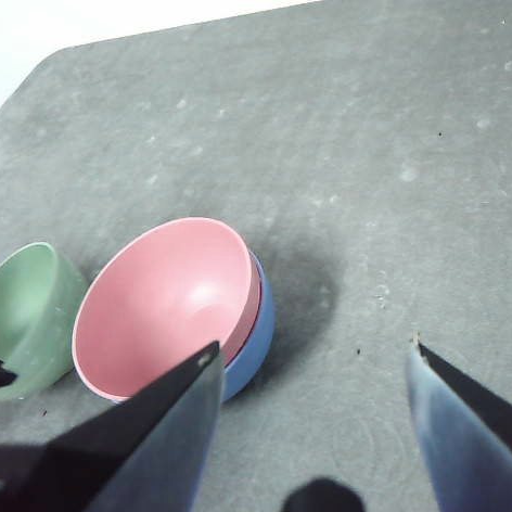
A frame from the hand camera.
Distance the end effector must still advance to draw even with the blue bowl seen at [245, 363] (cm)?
17.0

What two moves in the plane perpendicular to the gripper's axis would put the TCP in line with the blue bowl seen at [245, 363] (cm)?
left: 4.7, then down: 11.5

